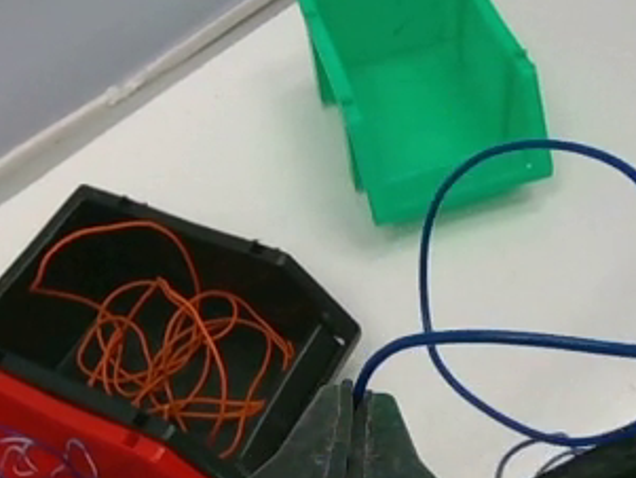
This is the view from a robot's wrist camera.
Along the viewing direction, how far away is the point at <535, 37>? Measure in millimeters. Approximately 636 millimeters
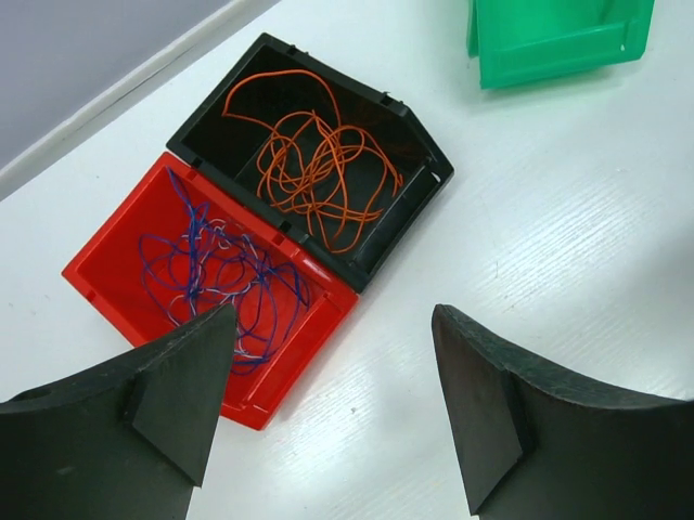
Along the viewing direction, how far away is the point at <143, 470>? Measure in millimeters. Approximately 85 millimeters
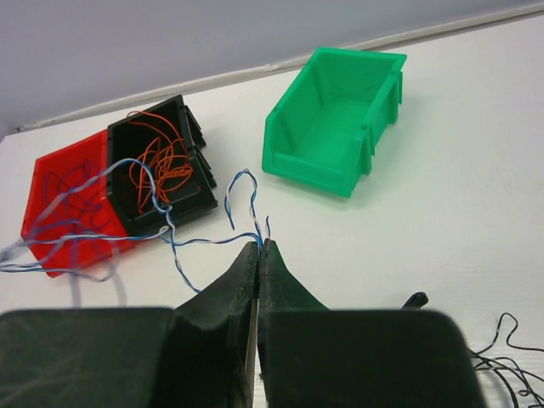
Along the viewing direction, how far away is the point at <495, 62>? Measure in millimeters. Approximately 448 millimeters
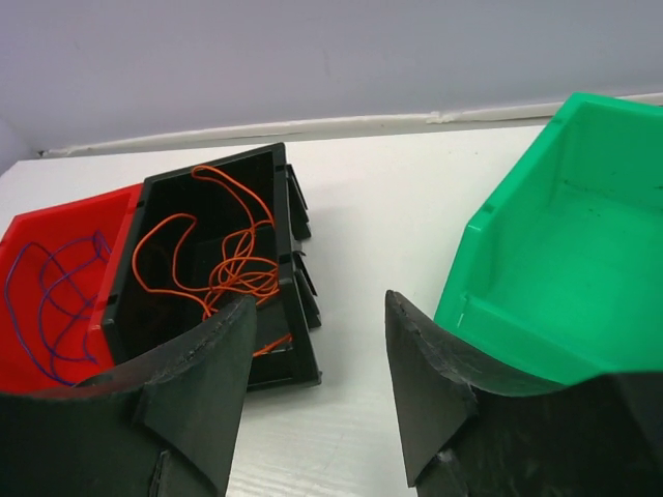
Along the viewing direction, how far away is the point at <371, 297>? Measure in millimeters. Approximately 303 millimeters
